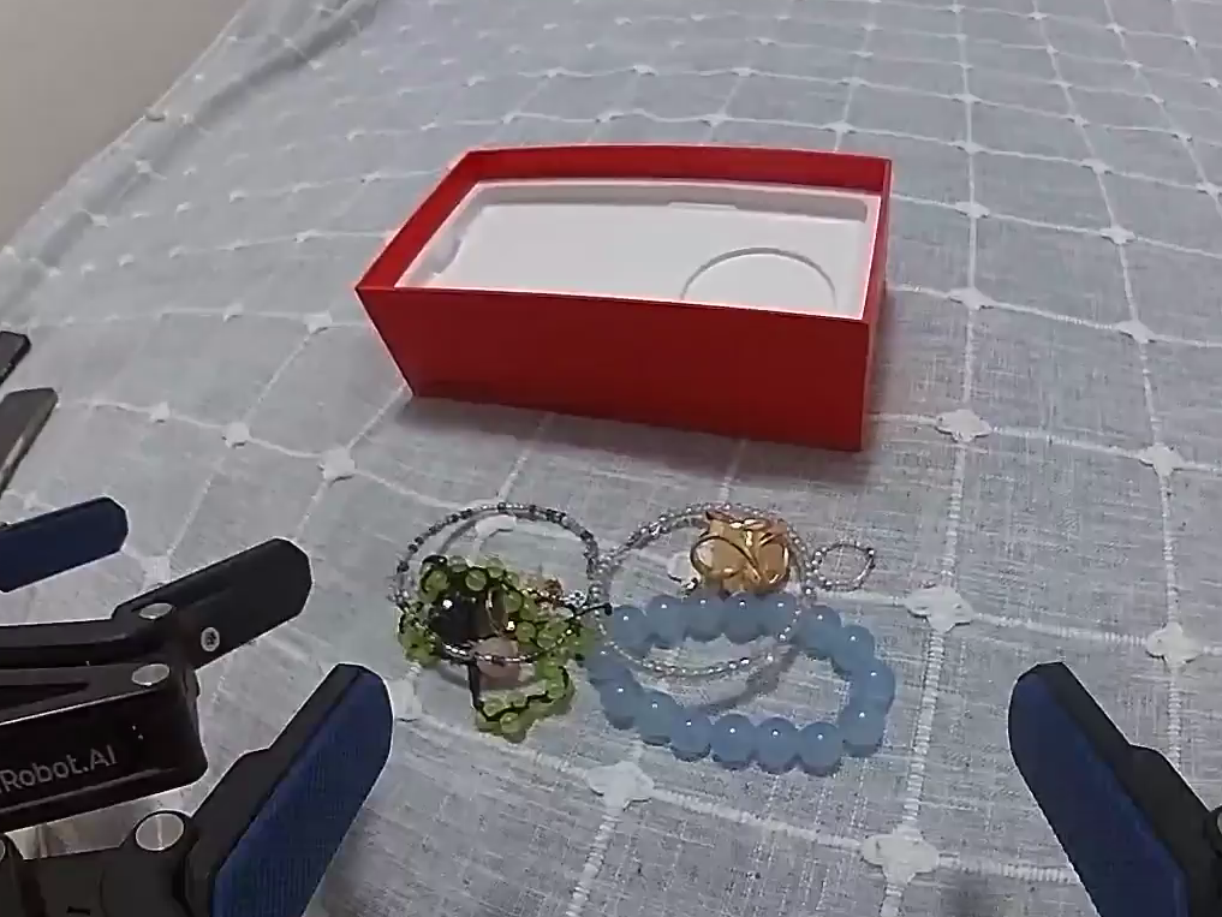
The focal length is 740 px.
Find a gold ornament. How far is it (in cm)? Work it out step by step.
Position in the image: (743, 555)
Edges: (693, 545), (807, 561)
Apparent span = √((807 − 693)² + (561 − 545)²) = 115 px
True span ≈ 3.4 cm
Distance from the camera = focal length × true span / apparent span = 740 × 3.4 / 115 = 21.9 cm
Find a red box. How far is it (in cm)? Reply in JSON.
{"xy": [635, 355], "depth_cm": 23.0}
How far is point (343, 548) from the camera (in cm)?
23.1
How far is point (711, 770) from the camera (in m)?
0.174
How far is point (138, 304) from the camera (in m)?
0.373
